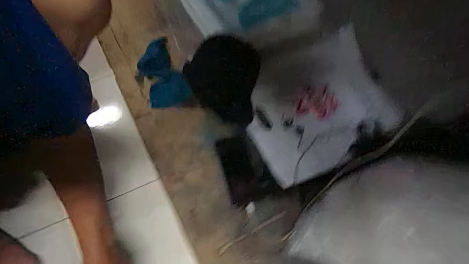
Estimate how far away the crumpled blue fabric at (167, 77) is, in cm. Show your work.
Edges: (151, 41), (182, 106)
Actual size ~ 18.8 cm
Size in the image = sqrt((182 - 151)**2 + (106 - 41)**2) = 72 px
Focal length ~ 270 px
Distance = focal length * actual size / size in the image = 270 * 18.8 / 72 = 70.5 cm
